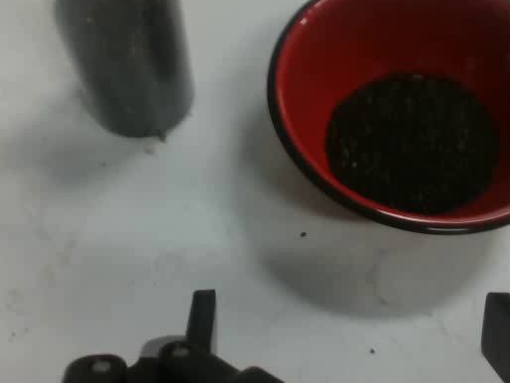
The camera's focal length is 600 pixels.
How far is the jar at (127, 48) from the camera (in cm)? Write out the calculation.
True span: about 5.8 cm
Edges: (73, 58), (185, 39)
Apparent span = sqrt((185 - 73)^2 + (58 - 39)^2) = 114 px
Depth = focal length * true span / apparent span = 600 * 5.8 / 114 = 30.5 cm
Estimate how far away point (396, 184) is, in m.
0.327
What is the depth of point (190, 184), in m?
0.343
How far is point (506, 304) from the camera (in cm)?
16.1
